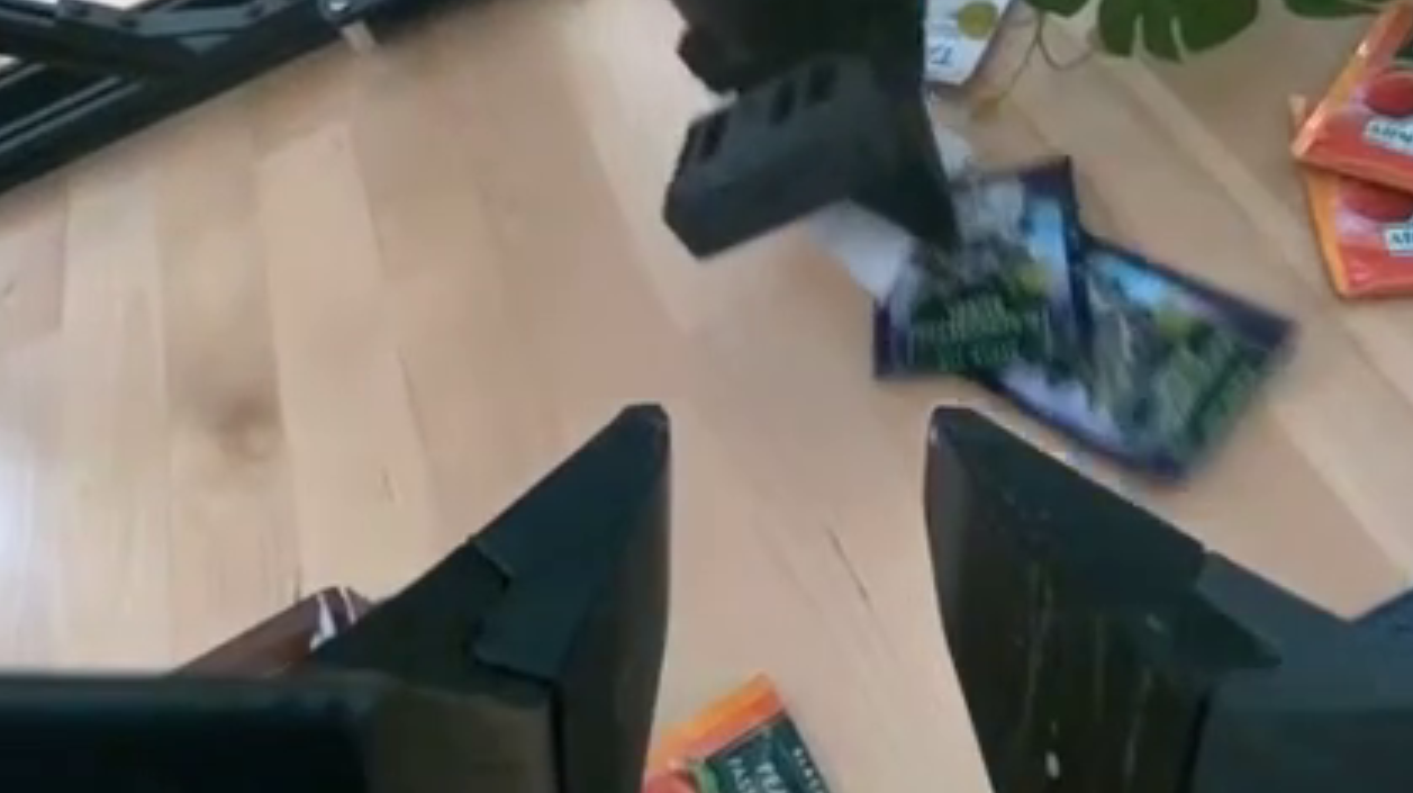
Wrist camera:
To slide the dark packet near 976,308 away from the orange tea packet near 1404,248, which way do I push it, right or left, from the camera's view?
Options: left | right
left
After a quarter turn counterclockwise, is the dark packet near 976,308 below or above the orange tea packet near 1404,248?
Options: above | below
below
